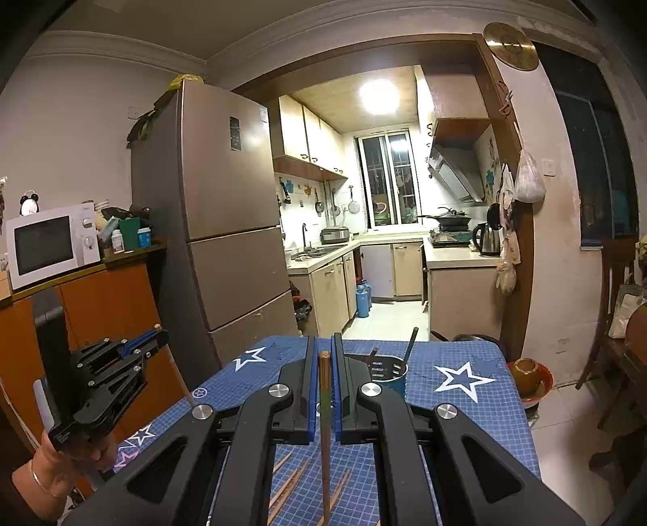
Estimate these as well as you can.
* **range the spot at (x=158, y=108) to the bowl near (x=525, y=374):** 2.139 m
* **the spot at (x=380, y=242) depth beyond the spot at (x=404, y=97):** 0.910 m
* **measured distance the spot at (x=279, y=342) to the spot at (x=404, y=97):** 2.574 m
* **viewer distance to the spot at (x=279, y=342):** 0.819 m
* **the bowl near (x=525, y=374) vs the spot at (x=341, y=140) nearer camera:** The bowl near (x=525, y=374)
